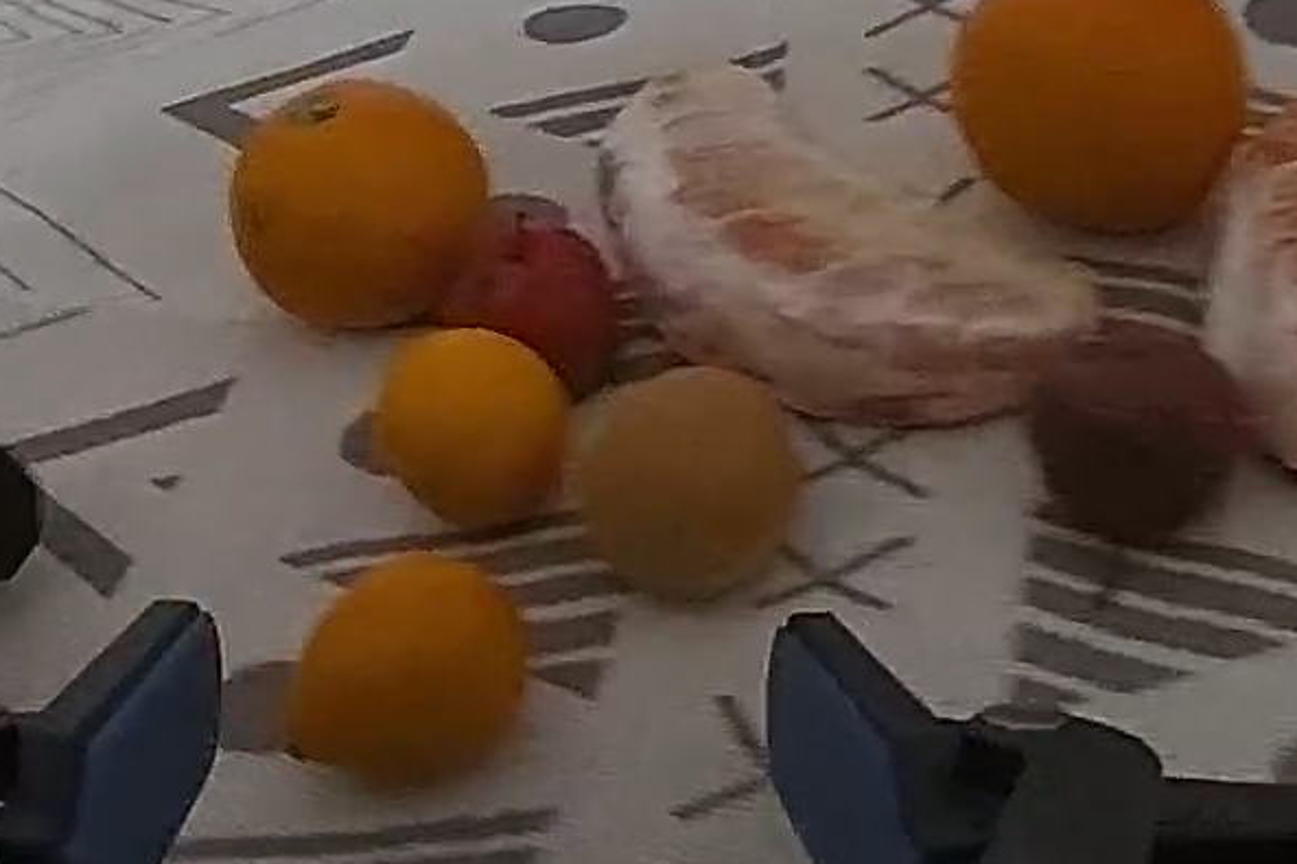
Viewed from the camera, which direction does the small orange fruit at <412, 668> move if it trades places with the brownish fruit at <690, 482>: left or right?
Right.
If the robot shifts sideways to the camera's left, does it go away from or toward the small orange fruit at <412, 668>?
Toward.
